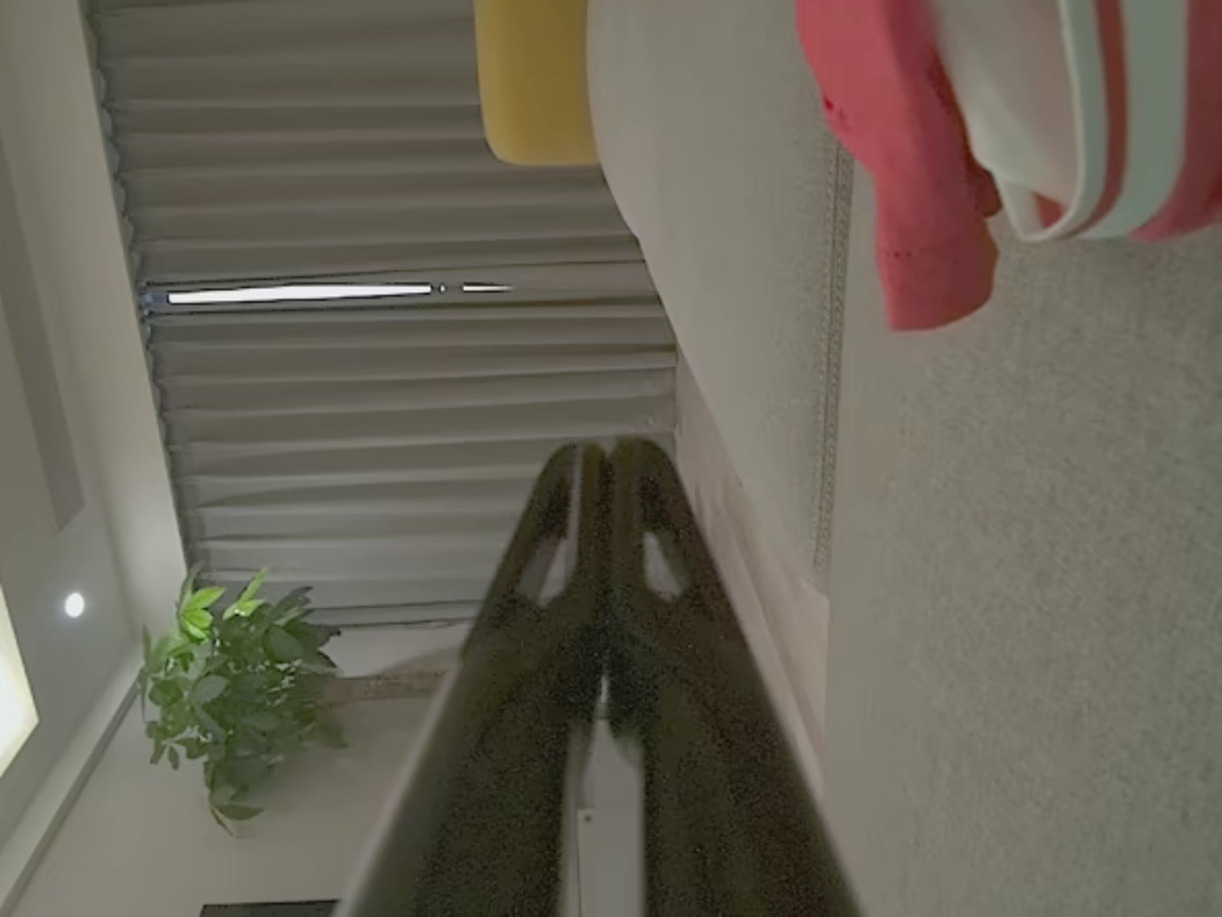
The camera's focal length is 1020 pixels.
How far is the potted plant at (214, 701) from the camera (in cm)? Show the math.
Actual span ≈ 62.1 cm
Endpoints: (143, 707), (330, 692)
Span in pixels = √((330 - 143)² + (707 - 692)²) = 188 px
Depth = focal length × actual span / span in pixels = 1020 × 62.1 / 188 = 336.9 cm
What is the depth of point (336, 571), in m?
4.253
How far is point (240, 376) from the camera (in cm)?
392.1
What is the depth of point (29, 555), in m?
3.556
